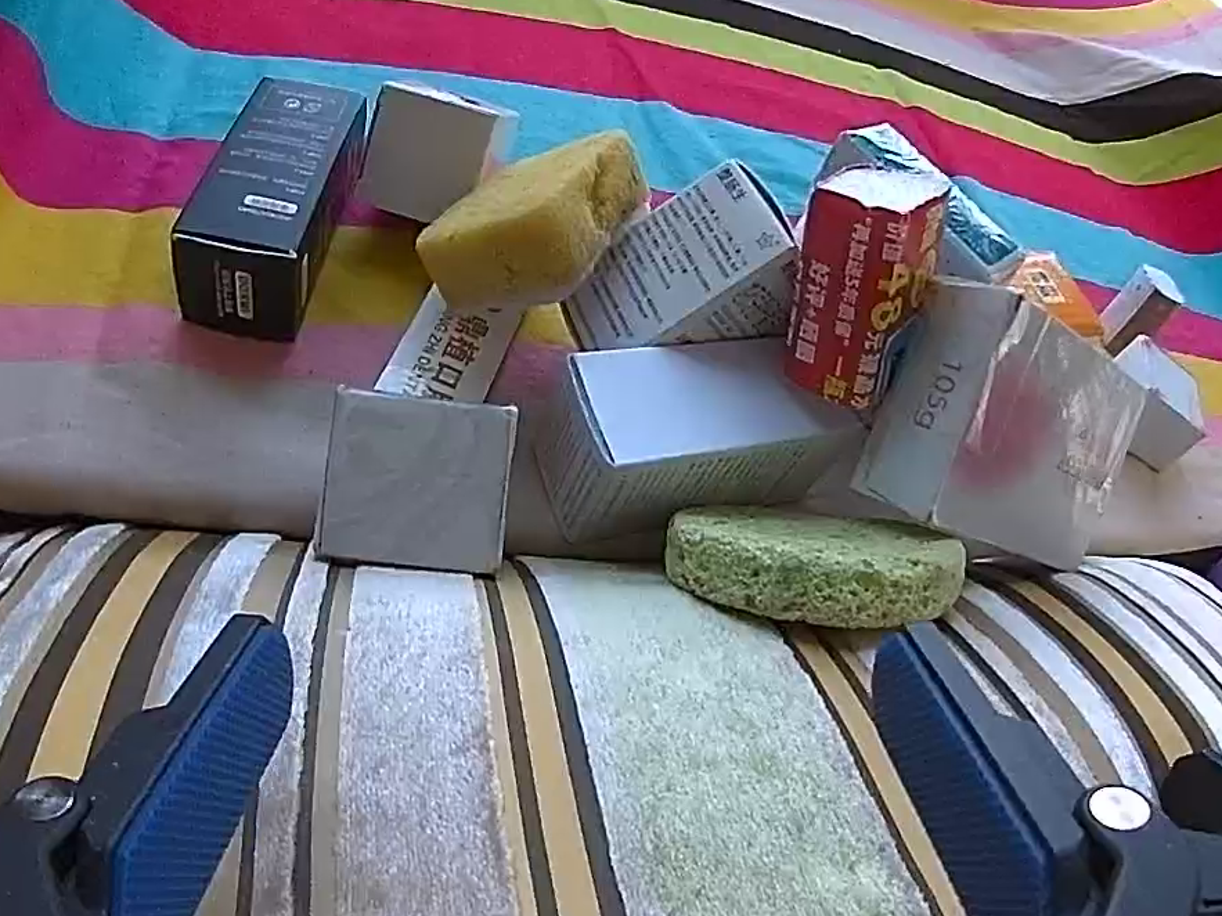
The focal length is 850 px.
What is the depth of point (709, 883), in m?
0.118
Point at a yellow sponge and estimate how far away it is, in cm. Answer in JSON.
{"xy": [527, 233], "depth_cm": 21.8}
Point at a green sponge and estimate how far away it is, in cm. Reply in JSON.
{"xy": [774, 563], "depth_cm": 18.1}
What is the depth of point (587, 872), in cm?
11.8
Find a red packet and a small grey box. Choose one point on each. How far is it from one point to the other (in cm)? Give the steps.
Red packet: pixel (873, 220), depth ≈ 19.8 cm
Small grey box: pixel (413, 471), depth ≈ 19.4 cm
Gap in the image plane ≈ 12.6 cm
Depth gap = 19.8 - 19.4 = 0.4 cm
Total distance = √(gap in the image plane² + depth gap²) = √(12.6² + 0.4²) = 12.6 cm
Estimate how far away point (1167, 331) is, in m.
0.416
